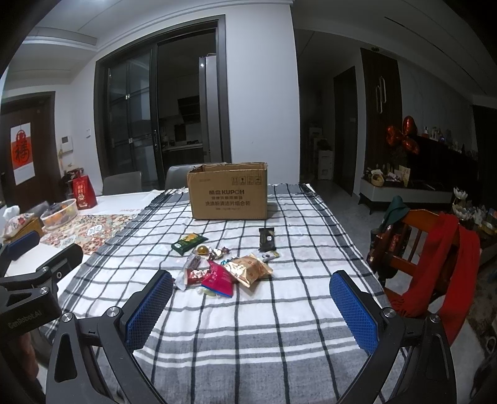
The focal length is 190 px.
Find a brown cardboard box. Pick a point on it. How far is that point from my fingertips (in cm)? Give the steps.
Where the fingertips would meet: at (253, 266), depth ≈ 12.9 cm
Brown cardboard box: at (223, 191), depth ≈ 54.3 cm
Ahead = object depth − fingertip depth = 54.3 − 12.9 = 41.4 cm
Right of the fingertips ≈ -8.1 cm
Down from the fingertips ≈ -10.1 cm
Distance = √(ahead² + right² + down²) = √(41.4² + (-8.1)² + (-10.1)²) = 43.4 cm
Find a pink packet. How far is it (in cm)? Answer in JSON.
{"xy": [218, 281], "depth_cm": 31.8}
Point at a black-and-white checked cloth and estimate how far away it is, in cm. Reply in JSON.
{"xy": [275, 342], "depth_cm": 22.6}
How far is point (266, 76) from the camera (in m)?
1.283
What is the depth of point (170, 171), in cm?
97.8
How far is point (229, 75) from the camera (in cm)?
128.6
